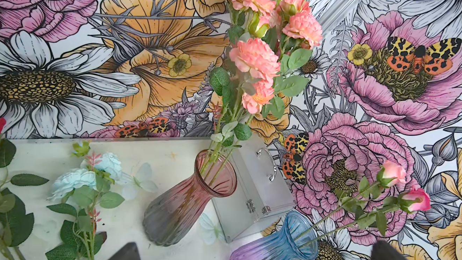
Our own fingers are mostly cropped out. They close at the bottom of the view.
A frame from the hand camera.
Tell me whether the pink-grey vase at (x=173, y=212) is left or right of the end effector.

left

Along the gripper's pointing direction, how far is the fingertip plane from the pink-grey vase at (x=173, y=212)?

28.9 centimetres

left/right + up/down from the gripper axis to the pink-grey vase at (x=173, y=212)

left 17.3 centimetres / down 27.9 centimetres

